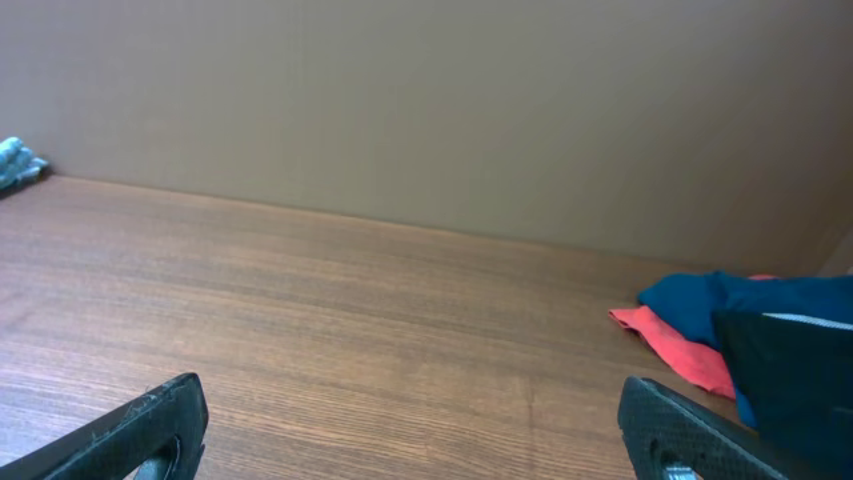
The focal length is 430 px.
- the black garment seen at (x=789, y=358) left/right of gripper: Right
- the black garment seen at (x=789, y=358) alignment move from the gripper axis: 307 millimeters to the right; 169 millimeters down
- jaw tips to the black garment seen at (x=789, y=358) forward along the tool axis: 216 millimeters
